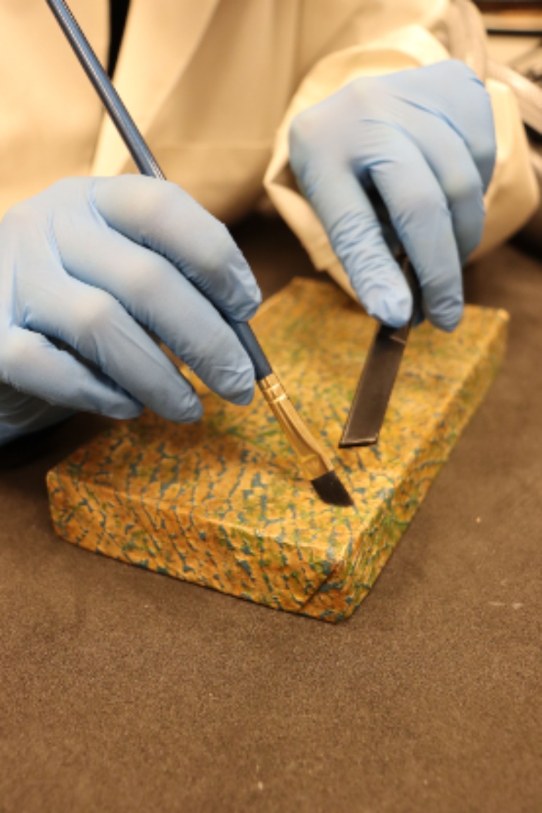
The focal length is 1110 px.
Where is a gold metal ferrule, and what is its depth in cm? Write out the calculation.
Location: (295, 429)
Opposite edges: (265, 378), (321, 475)
Apparent size = sqrt((321 - 265)^2 + (475 - 378)^2) = 112 px
Actual size ≈ 3.8 cm
Distance = focal length * actual size / apparent size = 1110 * 3.8 / 112 = 37.7 cm
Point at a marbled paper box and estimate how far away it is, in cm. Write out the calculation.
Location: (255, 475)
Opposite edges: (89, 549), (502, 354)
Apparent size = sqrt((502 - 89)^2 + (549 - 354)^2) = 457 px
Actual size ≈ 16.5 cm
Distance = focal length * actual size / apparent size = 1110 * 16.5 / 457 = 40.1 cm
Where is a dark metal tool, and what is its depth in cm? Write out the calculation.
Location: (379, 375)
Opposite edges: (348, 448), (412, 268)
Apparent size = sqrt((412 - 348)^2 + (448 - 268)^2) = 191 px
Actual size ≈ 7.1 cm
Distance = focal length * actual size / apparent size = 1110 * 7.1 / 191 = 41.3 cm
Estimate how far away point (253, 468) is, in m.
0.40
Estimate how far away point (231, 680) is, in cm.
35.4
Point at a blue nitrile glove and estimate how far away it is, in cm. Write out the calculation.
Location: (407, 175)
Opposite edges: (398, 75), (405, 321)
Apparent size = sqrt((405 - 398)^2 + (321 - 75)^2) = 246 px
Actual size ≈ 10.2 cm
Distance = focal length * actual size / apparent size = 1110 * 10.2 / 246 = 46.0 cm
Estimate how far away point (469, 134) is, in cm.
47.0
